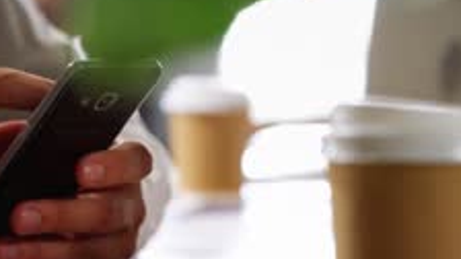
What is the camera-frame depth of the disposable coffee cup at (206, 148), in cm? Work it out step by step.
Edge pixels: (196, 74), (217, 205)
True size across the view ≈ 19.1 cm
Size in the image = sqrt((217 - 196)^2 + (205 - 74)^2) = 133 px
Focal length ≈ 2040 px
Distance from the camera = focal length * true size / size in the image = 2040 * 19.1 / 133 = 293.0 cm
